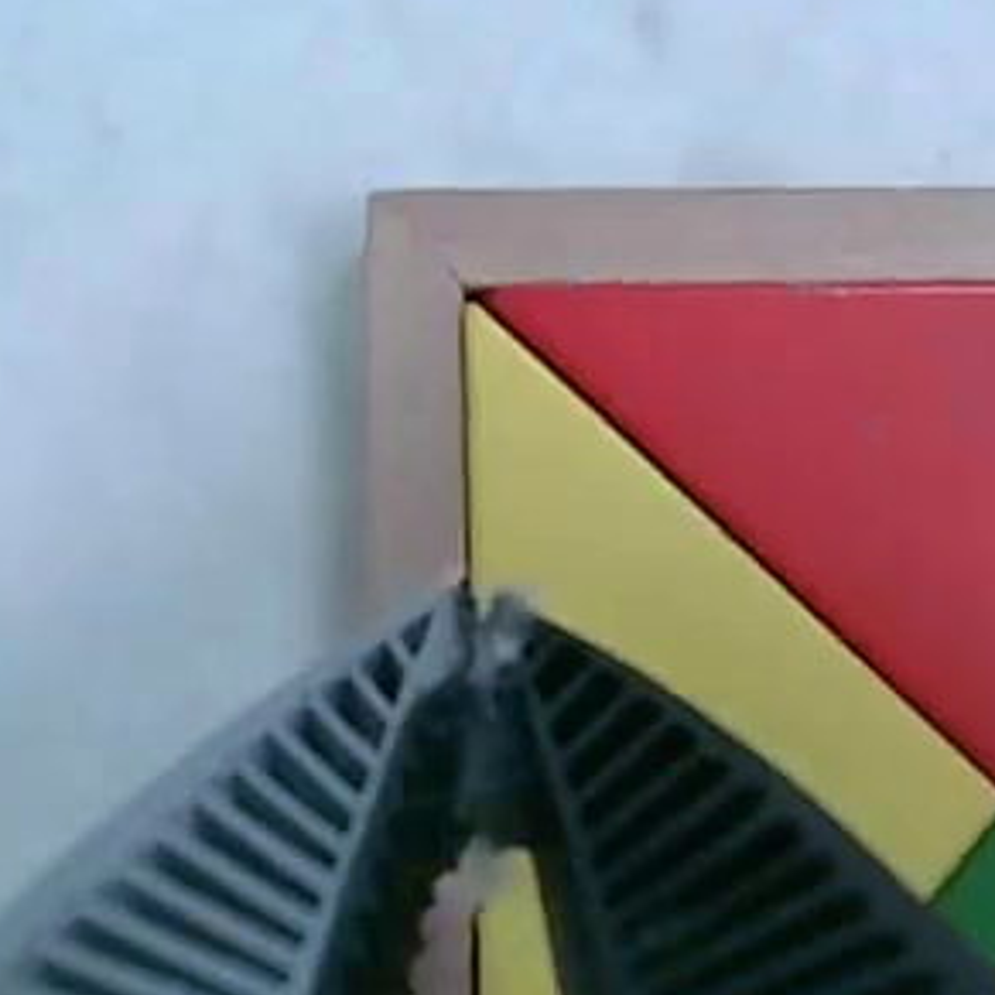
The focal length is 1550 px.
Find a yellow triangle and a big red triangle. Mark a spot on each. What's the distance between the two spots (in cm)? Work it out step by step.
Yellow triangle: at (671, 610), depth ≈ 13.6 cm
Big red triangle: at (945, 473), depth ≈ 13.9 cm
Difference in the image plane ≈ 2.7 cm
Depth difference = 13.9 − 13.6 = 0.3 cm
Distance = √(difference in the image plane² + depth difference²) = √(2.7² + 0.3²) = 2.7 cm
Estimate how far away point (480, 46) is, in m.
0.150
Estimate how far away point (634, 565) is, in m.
0.137
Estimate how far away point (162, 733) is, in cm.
13.8
